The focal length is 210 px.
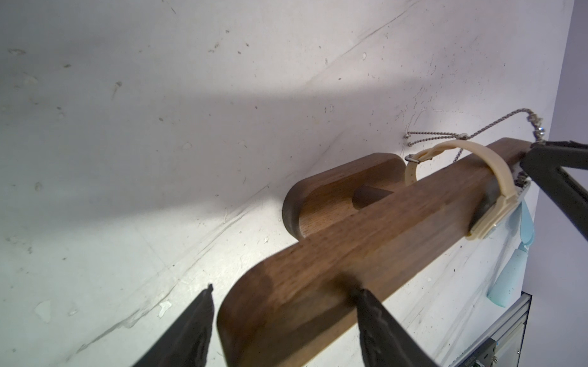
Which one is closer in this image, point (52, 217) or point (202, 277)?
point (52, 217)

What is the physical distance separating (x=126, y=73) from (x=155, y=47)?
0.066 feet

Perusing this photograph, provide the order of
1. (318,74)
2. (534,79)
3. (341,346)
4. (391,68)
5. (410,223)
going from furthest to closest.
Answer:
1. (534,79)
2. (341,346)
3. (391,68)
4. (318,74)
5. (410,223)

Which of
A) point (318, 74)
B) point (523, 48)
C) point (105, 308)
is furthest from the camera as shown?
point (523, 48)

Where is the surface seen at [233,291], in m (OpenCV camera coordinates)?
(-0.021, 0.035, 0.075)

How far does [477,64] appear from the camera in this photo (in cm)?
27.5

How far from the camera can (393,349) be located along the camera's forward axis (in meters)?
0.066

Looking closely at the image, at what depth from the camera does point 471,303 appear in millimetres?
384

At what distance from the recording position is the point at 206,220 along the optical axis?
0.140 meters

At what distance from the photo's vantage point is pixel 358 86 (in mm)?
186

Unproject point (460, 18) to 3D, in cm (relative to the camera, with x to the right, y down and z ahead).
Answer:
(18.7, -17.4, 24.3)

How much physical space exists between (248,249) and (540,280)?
76.7cm

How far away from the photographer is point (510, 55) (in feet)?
1.038

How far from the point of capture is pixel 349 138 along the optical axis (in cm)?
19.0

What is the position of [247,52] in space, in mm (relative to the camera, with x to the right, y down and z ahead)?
(-30, -79, 136)

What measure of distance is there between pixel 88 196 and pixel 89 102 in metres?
0.045

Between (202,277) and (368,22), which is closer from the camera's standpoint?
(202,277)

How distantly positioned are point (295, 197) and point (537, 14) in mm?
490

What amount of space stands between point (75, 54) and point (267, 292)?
0.443 feet

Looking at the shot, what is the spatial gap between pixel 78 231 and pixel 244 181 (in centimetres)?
9.1

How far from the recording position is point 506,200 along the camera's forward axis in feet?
0.441

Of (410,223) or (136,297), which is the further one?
(136,297)

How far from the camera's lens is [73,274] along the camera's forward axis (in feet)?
0.362
